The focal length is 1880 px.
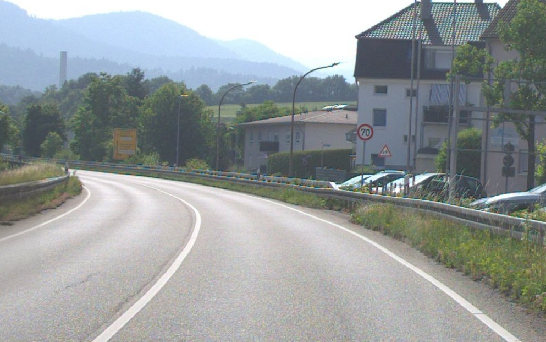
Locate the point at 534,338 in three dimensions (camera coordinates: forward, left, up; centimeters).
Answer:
(1670, -233, -148)

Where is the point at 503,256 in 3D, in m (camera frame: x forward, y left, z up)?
(25.17, -3.10, -1.14)

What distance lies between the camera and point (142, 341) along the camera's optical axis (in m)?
16.1

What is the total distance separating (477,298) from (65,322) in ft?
17.9

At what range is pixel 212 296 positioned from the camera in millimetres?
21595

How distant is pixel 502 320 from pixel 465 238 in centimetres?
1315

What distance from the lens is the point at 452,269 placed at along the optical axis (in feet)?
89.2

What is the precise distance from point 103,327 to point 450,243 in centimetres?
1465

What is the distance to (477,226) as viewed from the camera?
107 ft

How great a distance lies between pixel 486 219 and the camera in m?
31.1

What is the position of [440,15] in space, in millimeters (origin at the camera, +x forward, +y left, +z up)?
(64569, -5736, 5309)

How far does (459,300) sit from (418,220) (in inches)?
704

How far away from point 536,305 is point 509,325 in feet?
7.15

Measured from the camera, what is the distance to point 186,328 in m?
17.5

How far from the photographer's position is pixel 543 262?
72.4 feet

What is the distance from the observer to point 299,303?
20633 mm

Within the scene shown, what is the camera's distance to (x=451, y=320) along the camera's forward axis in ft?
61.2
